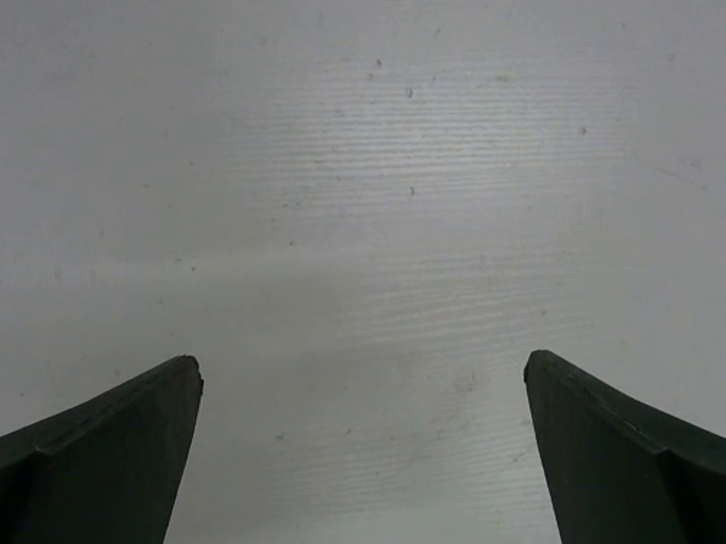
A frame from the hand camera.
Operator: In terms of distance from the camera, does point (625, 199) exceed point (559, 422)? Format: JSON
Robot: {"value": true}
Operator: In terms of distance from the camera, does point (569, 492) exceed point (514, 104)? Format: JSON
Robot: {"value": false}
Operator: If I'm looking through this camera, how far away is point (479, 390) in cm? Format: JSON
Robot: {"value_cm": 27.2}
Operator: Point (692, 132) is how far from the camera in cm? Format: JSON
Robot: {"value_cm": 27.2}
